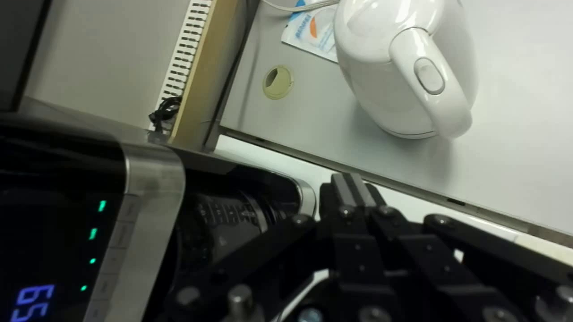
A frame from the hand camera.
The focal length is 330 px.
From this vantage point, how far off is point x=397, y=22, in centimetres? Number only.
31.6
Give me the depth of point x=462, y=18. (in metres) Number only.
0.338
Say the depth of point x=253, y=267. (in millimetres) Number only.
96
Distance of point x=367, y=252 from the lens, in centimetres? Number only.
9.6
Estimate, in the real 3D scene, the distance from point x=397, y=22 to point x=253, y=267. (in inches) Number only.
11.8
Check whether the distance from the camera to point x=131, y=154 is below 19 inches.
yes
